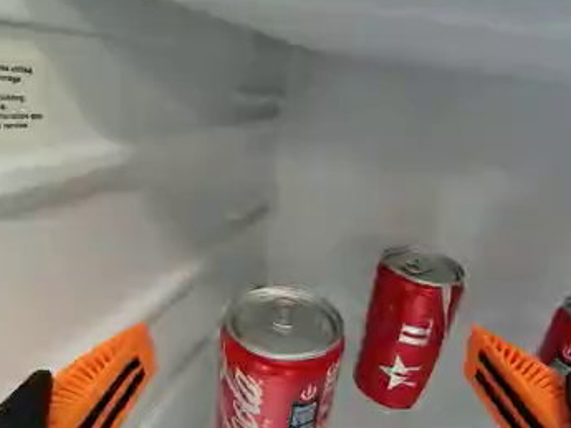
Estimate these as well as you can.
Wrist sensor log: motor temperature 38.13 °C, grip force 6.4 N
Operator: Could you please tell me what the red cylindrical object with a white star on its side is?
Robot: A drink can
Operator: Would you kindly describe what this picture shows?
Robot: Red drink cans stand inside what looks like a white refrigerator, with a gripper's orange fingers reaching in from the lower edges.
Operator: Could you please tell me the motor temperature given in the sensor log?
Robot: The motor temperature is 38.13 °C.
Operator: The red drink can at pixel (265, 412) is how far from the camera?
Robot: 167 millimeters
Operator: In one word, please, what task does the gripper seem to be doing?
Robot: Grasping
